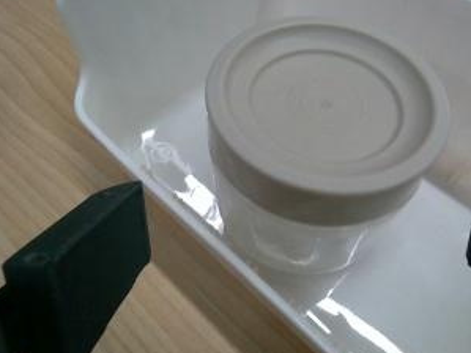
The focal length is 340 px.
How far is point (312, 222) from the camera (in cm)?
10.2
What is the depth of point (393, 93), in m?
0.116
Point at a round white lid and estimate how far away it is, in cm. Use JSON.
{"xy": [326, 98], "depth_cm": 11.5}
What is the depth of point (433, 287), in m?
0.168
